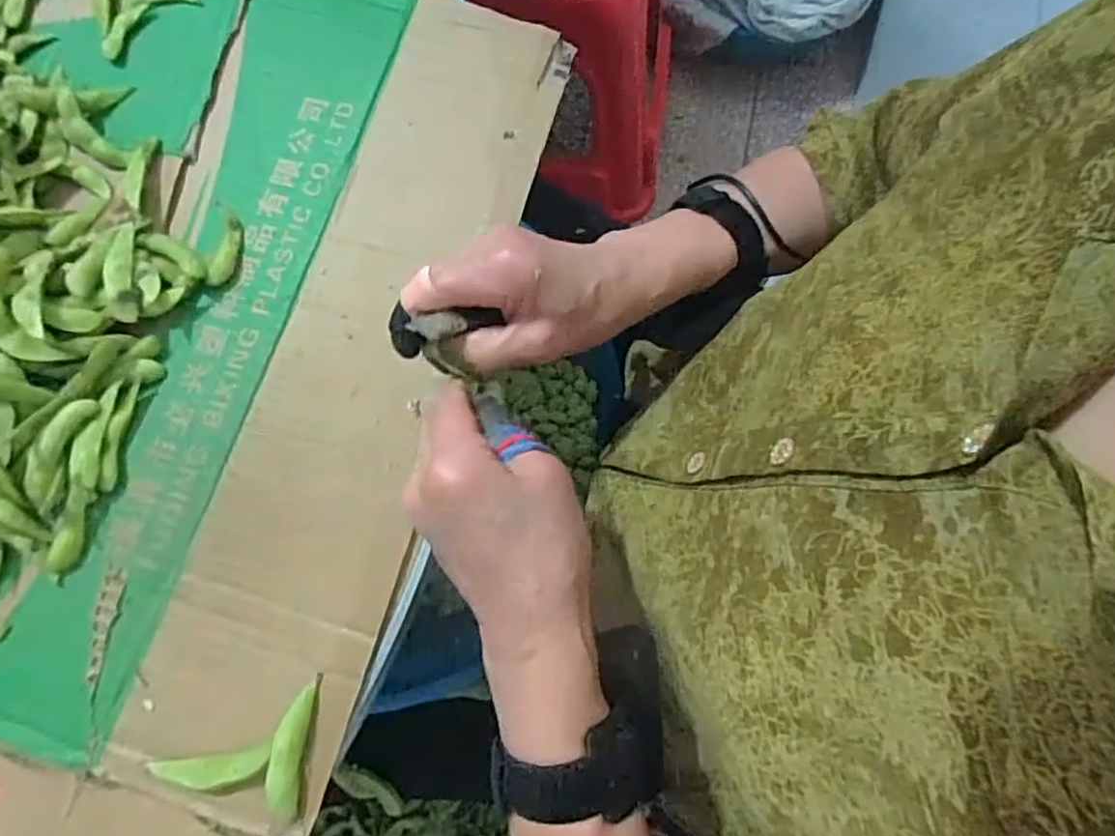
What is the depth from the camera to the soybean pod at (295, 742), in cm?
33.1
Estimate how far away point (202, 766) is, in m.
0.327
